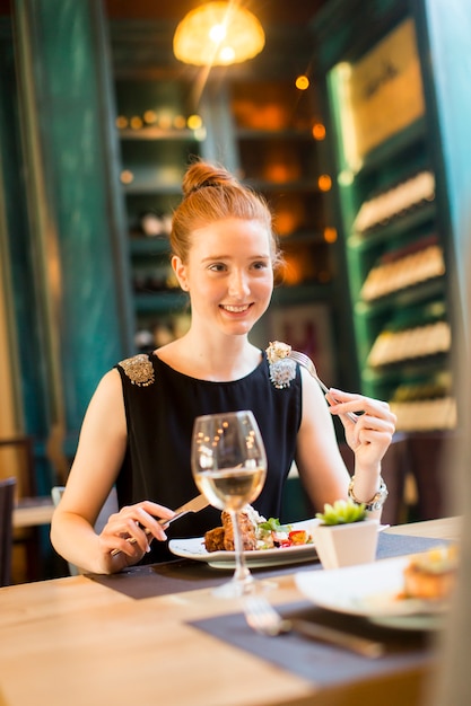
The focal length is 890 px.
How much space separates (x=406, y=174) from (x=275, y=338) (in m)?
1.70

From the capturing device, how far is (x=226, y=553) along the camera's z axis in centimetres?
131

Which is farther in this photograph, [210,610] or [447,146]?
[447,146]

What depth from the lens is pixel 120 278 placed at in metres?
5.05

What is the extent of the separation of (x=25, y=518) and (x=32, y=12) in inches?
122

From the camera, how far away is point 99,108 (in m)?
4.99

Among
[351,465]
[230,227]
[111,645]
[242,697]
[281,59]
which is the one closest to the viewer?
[242,697]

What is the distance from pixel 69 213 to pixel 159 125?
165cm

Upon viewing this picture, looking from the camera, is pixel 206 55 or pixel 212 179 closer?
pixel 212 179

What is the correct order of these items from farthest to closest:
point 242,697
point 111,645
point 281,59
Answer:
1. point 281,59
2. point 111,645
3. point 242,697

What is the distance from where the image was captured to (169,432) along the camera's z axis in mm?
1938

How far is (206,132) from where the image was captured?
625 cm

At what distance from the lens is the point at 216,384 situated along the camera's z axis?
6.57 feet

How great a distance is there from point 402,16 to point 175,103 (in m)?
1.79

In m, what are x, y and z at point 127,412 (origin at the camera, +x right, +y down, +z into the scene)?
(-0.24, 0.13, 1.92)

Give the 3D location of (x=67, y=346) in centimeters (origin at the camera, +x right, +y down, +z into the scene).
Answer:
(-94, -3, 495)

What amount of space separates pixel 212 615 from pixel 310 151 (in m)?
6.01

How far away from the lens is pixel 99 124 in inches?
196

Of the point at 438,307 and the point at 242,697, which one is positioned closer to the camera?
the point at 242,697

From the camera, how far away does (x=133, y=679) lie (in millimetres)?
784

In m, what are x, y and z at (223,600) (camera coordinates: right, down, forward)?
(-0.02, 0.31, 1.09)

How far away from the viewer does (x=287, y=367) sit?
2088 mm

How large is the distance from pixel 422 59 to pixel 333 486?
138 inches
